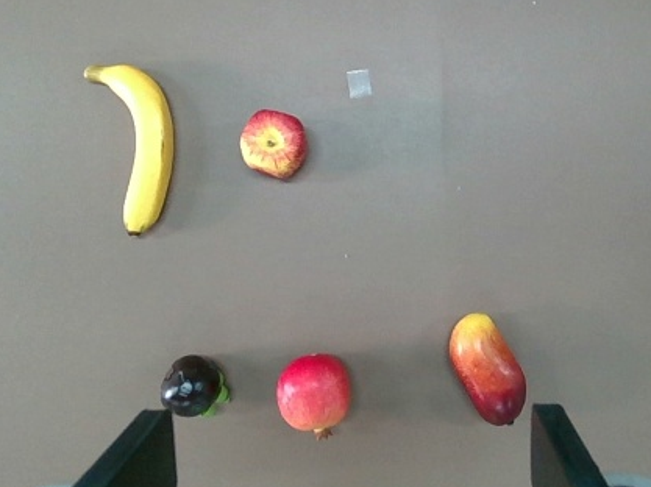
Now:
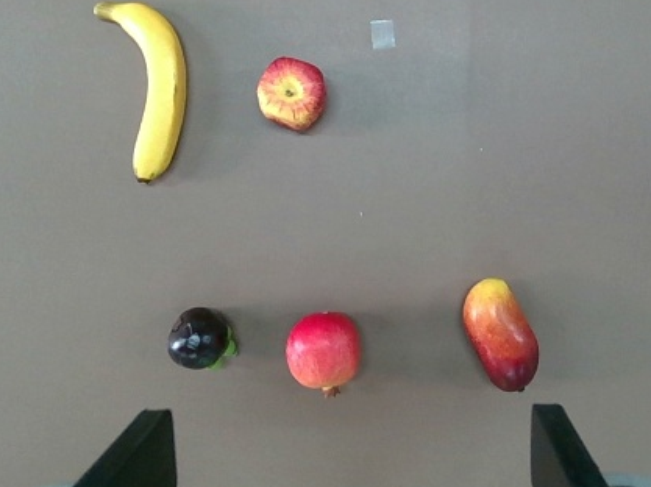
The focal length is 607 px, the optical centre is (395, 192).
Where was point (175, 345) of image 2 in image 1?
[168, 394]
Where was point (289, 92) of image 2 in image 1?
[270, 143]
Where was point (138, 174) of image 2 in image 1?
[128, 227]
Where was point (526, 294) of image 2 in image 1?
[510, 327]
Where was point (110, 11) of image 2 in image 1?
[99, 74]
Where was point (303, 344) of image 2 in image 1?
[293, 386]
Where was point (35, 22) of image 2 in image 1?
[28, 87]
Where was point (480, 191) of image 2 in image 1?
[459, 228]
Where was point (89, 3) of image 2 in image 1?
[80, 67]
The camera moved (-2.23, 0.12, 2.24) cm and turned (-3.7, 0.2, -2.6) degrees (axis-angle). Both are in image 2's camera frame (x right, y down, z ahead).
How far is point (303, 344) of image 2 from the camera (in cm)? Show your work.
Same point in image 1: (293, 386)
Lens distortion: small
Corrected for the turn = (293, 386) rotated by (3.7, -0.2, 2.6) degrees = (285, 339)
Disparity in x = 285 - 303 = -18 px
Pixels from centre = 285 - 395 = -110 px
Depth = (focal length * move right - pixels from centre * move ahead) / disparity = (607 * (-2.23) - (-110) * 2.24) / (-18) = (-1353.61 - (-246.4)) / (-18) = -1107.21 / (-18) = 61.5 cm
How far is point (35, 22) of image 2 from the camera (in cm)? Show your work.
Same point in image 1: (28, 87)
Lens distortion: small
Corrected for the turn = (28, 87) rotated by (3.7, -0.2, 2.6) degrees = (26, 29)
Disparity in x = 26 - 35 = -9 px, too small to triangulate
Estimated depth: about 63.5 cm
